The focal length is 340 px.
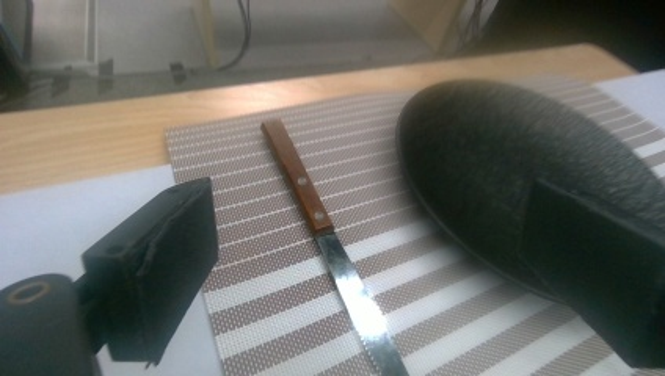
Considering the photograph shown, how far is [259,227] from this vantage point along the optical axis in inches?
8.06

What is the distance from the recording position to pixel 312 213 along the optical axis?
20.8 cm

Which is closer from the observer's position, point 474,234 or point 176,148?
point 474,234

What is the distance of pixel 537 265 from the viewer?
0.088 metres

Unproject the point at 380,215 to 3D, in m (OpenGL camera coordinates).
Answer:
(0.031, -0.018, -0.225)

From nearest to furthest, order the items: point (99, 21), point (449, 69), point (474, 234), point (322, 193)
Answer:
point (474, 234)
point (322, 193)
point (449, 69)
point (99, 21)

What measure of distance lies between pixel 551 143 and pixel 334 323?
234 mm

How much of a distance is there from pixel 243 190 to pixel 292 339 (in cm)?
9.8

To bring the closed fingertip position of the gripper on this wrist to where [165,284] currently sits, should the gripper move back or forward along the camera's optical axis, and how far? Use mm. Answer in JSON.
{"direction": "back", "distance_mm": 46}

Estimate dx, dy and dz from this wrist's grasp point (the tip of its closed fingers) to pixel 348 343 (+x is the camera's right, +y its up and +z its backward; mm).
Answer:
(-1, -71, -58)

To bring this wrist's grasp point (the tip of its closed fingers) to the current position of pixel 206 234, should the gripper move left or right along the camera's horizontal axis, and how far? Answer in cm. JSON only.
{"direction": "left", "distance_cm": 4.1}

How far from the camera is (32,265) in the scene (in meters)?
0.171

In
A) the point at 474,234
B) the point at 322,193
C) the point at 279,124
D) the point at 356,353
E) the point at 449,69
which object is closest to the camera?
the point at 356,353

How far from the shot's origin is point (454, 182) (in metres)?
0.235

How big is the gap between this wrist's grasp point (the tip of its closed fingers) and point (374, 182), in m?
0.131

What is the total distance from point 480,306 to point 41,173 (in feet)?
0.954

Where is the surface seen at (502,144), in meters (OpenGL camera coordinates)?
(0.135, 0.034, -0.269)

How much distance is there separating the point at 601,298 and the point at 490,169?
0.632 feet

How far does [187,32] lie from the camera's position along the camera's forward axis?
1.434m

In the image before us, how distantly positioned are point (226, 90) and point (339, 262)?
0.202 m

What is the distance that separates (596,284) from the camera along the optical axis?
7.2cm

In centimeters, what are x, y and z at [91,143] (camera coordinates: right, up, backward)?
(-17.6, 3.3, -24.7)

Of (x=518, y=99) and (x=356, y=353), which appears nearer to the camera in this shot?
(x=356, y=353)

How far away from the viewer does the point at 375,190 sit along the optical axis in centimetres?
23.8

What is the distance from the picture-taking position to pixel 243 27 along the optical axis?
4.826 feet

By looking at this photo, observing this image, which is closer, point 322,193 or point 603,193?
point 322,193
